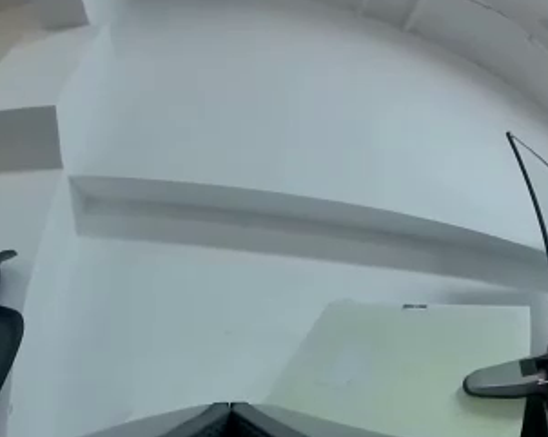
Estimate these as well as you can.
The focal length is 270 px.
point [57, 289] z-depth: 26.9 inches
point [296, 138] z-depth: 40.5 inches
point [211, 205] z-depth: 38.2 inches
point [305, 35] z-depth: 56.0 inches
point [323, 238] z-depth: 41.5 inches
